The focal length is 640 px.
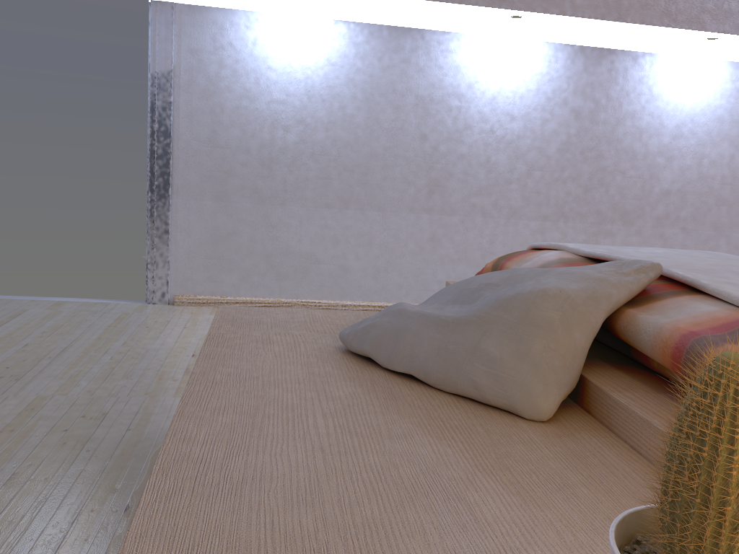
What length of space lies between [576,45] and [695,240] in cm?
116

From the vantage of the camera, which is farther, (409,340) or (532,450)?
(409,340)

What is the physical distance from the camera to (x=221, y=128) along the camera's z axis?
283 centimetres

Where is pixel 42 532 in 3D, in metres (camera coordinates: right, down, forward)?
(-0.58, 0.45, 1.13)

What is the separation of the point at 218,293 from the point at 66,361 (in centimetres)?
96

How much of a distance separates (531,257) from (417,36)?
5.39ft

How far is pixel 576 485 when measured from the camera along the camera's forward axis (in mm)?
781

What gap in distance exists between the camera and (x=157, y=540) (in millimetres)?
608

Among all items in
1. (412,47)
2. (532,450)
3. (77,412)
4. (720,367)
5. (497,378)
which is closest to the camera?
(720,367)

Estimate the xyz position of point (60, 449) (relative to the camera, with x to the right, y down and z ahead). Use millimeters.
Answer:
(-696, 388, 1445)

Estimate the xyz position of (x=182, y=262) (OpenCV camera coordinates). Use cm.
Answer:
(-85, -6, 290)

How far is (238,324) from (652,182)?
2479 mm

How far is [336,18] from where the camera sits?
2.81 metres

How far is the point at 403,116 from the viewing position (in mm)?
2928

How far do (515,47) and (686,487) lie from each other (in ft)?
9.42

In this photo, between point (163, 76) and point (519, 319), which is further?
point (163, 76)

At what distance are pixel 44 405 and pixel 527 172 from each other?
2276mm

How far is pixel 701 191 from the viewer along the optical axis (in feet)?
10.5

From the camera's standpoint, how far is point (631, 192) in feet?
10.3

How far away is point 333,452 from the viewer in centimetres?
82

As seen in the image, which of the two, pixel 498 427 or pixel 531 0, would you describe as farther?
pixel 531 0

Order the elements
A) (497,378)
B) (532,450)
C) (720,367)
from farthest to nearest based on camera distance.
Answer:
(497,378) → (532,450) → (720,367)

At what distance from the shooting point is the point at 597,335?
1.26 metres
